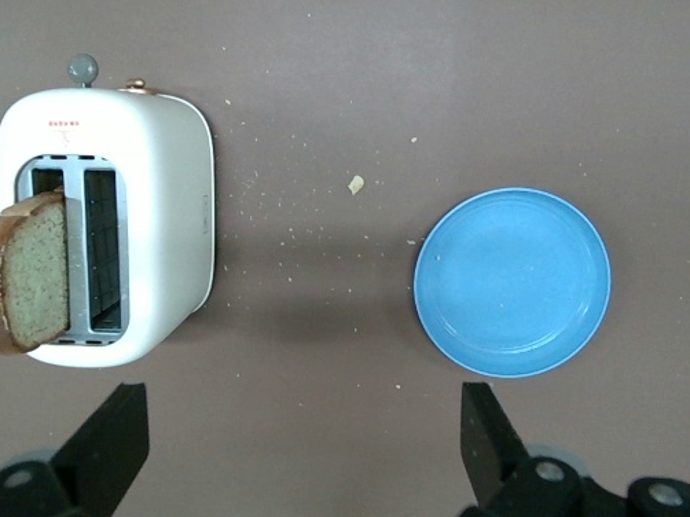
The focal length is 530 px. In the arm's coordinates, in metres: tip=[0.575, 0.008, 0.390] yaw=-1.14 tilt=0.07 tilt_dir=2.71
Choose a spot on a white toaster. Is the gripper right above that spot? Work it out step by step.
White toaster: at (129, 151)
Spot straight below the gripper: (351, 200)
Offset right in the image: about -0.159 m
Offset up in the image: about 0.063 m
Image right, in the arm's axes = (cos(yaw), sin(yaw)) = (cos(-1.14), sin(-1.14)) = (0.418, -0.909)
Image up, in the arm's axes = (-sin(yaw), cos(yaw)) = (0.909, 0.418)
Move = offset right * image right + offset up * image up = -0.159 * (0.418, -0.909) + 0.063 * (0.909, 0.418) = (-0.009, 0.171) m
Goal = tip + move = (0.575, 0.008) + (-0.009, 0.171) = (0.566, 0.179) m
Length of the move = sqrt((-0.009)^2 + 0.171^2) = 0.171 m
Lined up (within 0.02 m)? 0.171 >= 0.02, so no
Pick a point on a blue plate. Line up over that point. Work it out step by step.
Blue plate: at (514, 266)
Spot straight below the gripper: (351, 200)
Offset right in the image: about 0.168 m
Offset up in the image: about -0.070 m
Image right, in the arm's axes = (cos(yaw), sin(yaw)) = (cos(-1.14), sin(-1.14)) = (0.418, -0.909)
Image up, in the arm's axes = (-sin(yaw), cos(yaw)) = (0.909, 0.418)
Move = offset right * image right + offset up * image up = 0.168 * (0.418, -0.909) + (-0.070) * (0.909, 0.418) = (0.007, -0.182) m
Goal = tip + move = (0.575, 0.008) + (0.007, -0.182) = (0.582, -0.174) m
Length of the move = sqrt(0.007^2 + (-0.182)^2) = 0.182 m
Lined up to begin with (within 0.02 m)? 0.182 >= 0.02, so no
